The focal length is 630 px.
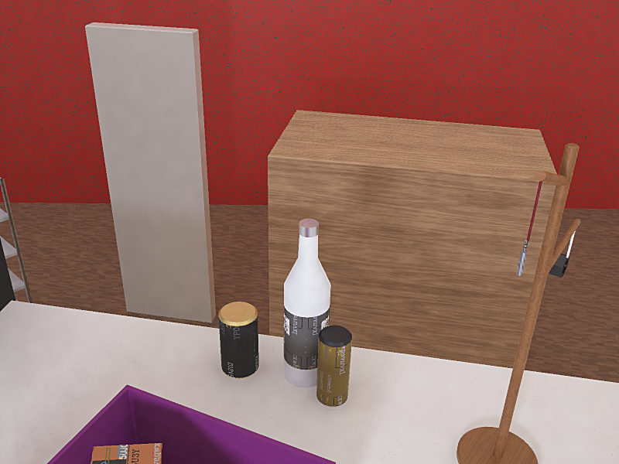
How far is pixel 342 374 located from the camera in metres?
1.013

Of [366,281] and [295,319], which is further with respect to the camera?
[366,281]

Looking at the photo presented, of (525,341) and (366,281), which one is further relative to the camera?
(366,281)

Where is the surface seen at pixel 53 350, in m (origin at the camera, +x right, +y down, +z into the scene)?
(-0.468, 0.217, 1.154)

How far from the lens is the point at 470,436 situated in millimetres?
981

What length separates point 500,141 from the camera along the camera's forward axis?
1.966 metres

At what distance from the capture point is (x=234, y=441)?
79.0 centimetres

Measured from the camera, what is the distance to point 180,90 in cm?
209.8

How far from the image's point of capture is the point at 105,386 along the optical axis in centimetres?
107.8

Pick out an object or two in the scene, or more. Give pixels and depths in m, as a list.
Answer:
- bottle (305,309): 1.005 m
- nut (559,266): 0.915 m
- can (333,365): 1.000 m

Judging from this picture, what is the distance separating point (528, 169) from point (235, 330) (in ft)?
3.598

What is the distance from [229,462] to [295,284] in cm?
29.4

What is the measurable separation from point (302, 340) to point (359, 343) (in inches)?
43.20

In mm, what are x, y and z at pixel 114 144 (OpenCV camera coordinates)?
(-693, -311, 2244)

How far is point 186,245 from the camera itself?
7.867 ft

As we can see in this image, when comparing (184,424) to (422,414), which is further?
(422,414)

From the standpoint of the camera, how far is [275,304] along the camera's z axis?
82.14 inches

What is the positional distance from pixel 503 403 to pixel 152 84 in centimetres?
155.5
